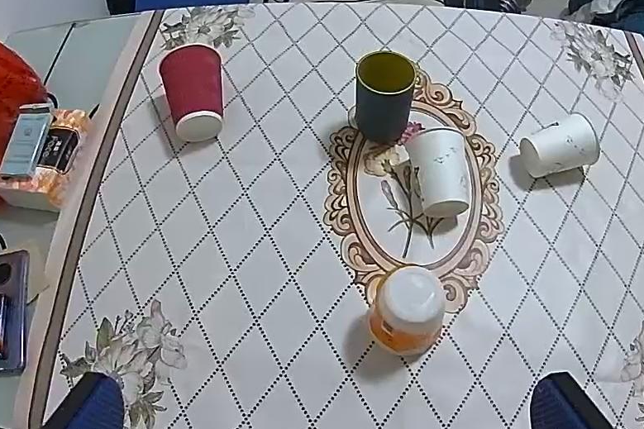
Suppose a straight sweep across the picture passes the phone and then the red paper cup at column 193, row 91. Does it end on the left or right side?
Right.
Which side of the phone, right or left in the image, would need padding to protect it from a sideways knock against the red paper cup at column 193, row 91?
Right.
